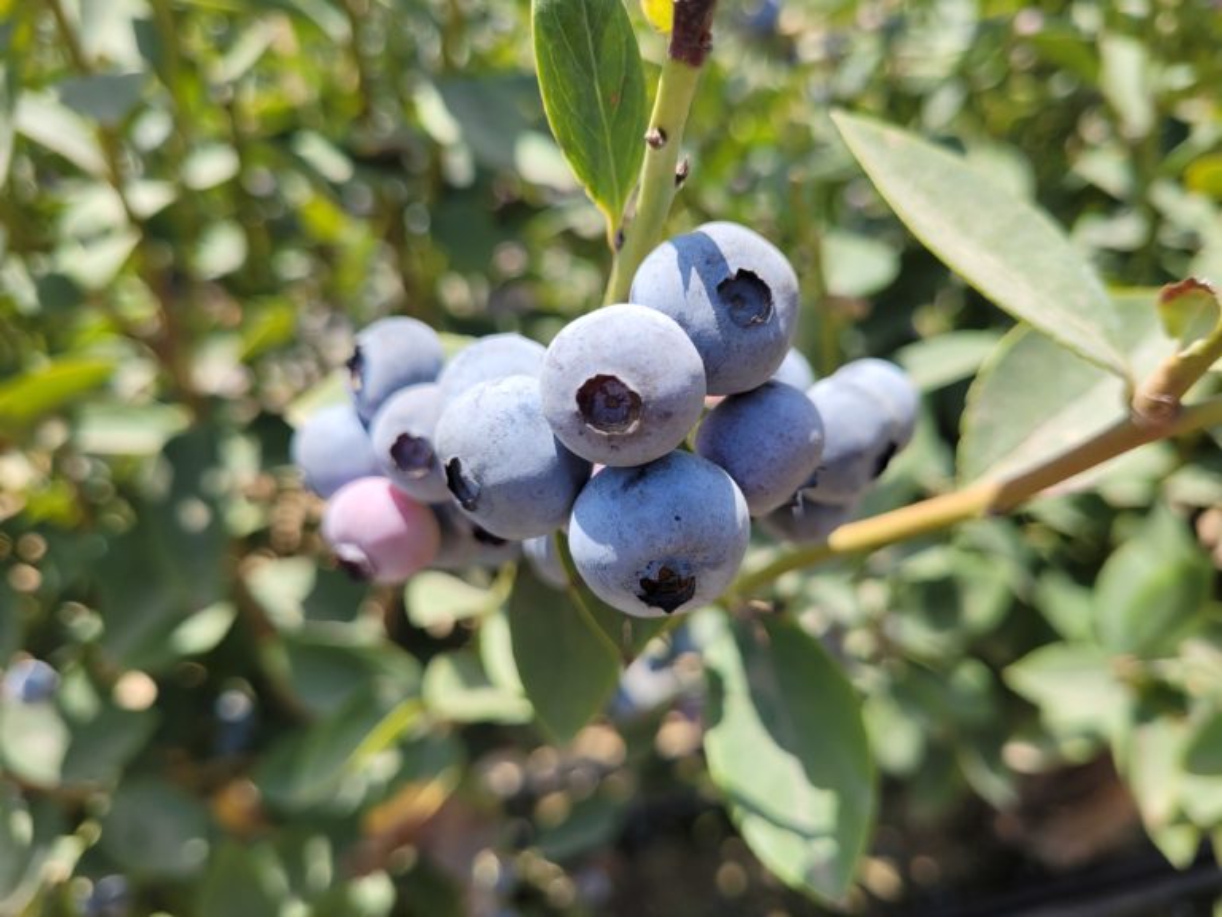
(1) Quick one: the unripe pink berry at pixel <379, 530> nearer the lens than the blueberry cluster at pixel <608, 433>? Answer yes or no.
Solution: No.
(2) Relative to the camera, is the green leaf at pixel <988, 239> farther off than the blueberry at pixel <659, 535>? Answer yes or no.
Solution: Yes.
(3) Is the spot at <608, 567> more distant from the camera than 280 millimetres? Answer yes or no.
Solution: No.
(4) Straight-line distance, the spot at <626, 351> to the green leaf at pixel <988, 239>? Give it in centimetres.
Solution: 5.5 centimetres.
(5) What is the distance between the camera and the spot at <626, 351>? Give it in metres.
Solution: 0.136 metres.
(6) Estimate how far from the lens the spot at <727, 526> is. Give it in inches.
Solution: 5.5 inches.
